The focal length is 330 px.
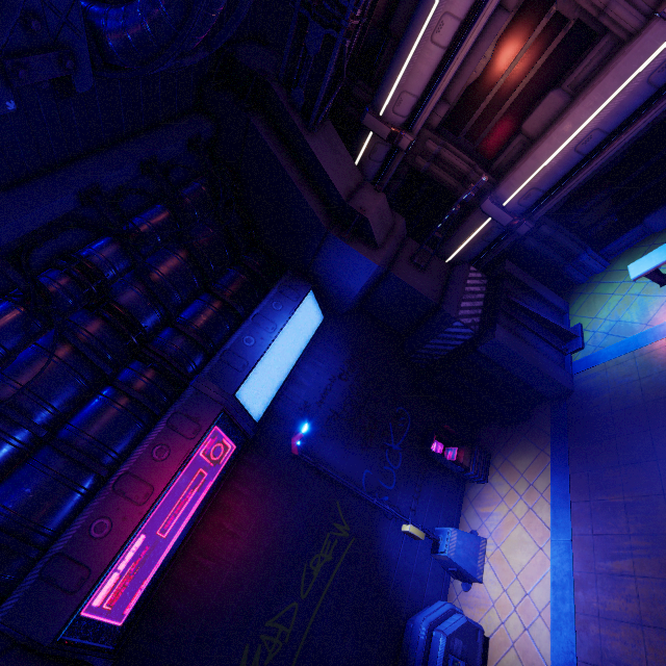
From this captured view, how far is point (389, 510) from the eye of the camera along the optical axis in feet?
29.3

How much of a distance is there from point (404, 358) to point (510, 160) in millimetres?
7337

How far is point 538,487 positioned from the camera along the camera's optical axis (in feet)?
28.2

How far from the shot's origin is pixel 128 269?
7.30 metres

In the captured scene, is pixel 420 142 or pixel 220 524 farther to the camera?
pixel 420 142

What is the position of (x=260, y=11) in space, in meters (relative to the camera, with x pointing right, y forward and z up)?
(-1.86, 8.55, 8.25)

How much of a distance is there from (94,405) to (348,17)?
982cm

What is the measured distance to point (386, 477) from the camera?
33.1ft

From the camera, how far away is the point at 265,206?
9883 millimetres

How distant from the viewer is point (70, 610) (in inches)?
219

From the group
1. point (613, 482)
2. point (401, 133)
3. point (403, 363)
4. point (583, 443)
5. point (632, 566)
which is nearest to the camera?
point (632, 566)

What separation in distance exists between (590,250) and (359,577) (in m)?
12.2

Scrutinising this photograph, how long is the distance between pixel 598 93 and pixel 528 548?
10990 mm

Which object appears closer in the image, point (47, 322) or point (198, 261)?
point (47, 322)

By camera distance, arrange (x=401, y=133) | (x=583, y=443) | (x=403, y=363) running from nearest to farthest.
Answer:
(x=583, y=443) < (x=401, y=133) < (x=403, y=363)

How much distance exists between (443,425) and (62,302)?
34.0 feet

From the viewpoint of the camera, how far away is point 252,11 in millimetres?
8289

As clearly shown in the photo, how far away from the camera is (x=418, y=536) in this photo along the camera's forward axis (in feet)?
28.6

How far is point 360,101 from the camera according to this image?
1064 cm

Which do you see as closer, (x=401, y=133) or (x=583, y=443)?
(x=583, y=443)

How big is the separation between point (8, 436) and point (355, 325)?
961cm

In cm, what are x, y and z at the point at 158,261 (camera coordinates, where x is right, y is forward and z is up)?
(-437, 835, 179)

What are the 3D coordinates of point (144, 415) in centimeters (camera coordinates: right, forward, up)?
(-439, 774, -192)
